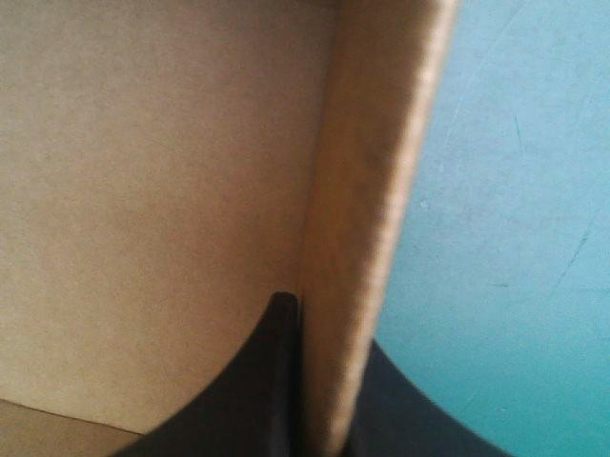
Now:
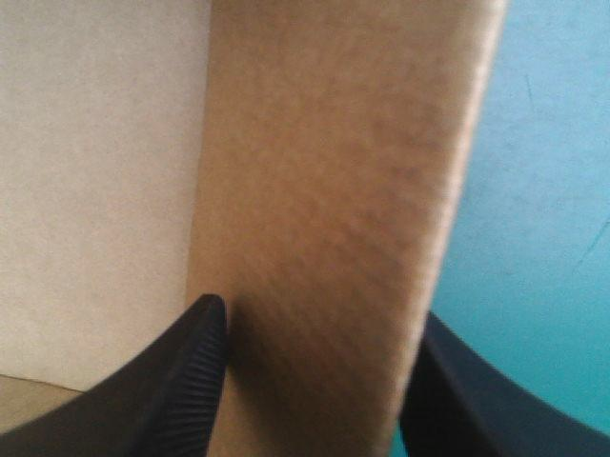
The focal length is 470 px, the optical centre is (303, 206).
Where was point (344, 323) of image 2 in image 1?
moved
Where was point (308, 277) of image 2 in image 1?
moved
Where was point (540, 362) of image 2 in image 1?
[534, 367]
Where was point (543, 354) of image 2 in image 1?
[537, 360]
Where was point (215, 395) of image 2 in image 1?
on the gripper
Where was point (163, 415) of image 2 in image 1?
on the gripper
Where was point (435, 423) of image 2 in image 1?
on the gripper
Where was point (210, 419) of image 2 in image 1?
on the gripper
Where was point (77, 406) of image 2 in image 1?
on the gripper
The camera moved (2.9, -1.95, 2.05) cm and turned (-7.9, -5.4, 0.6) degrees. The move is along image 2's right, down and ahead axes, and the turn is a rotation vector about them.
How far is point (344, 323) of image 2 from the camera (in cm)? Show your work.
In image 1: it moved, so can't triangulate
Estimated depth ≈ 8.4 cm
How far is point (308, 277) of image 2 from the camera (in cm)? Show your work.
In image 1: it moved, so can't triangulate
Estimated depth ≈ 9.4 cm
